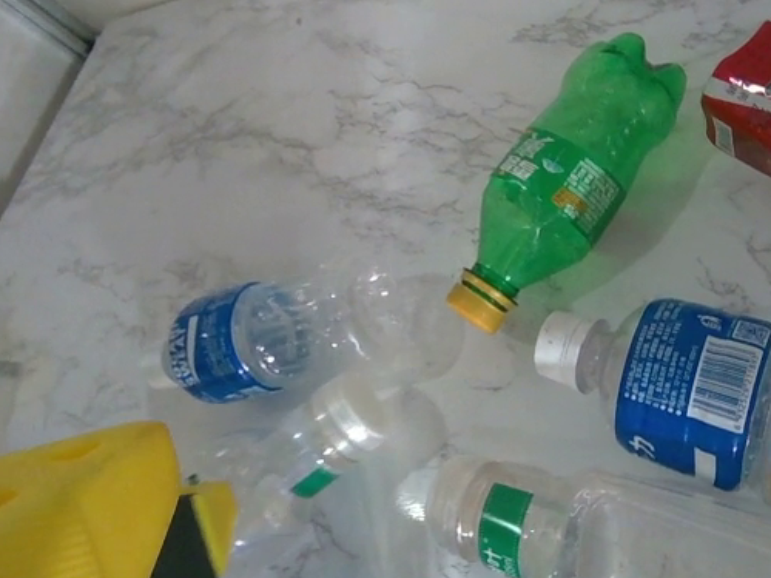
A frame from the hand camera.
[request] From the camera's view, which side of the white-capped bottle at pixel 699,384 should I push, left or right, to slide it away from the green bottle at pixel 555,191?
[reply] Left
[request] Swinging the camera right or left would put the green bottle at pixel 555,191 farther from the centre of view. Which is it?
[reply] Left
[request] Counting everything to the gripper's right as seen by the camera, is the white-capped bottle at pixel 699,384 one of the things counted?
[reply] Yes
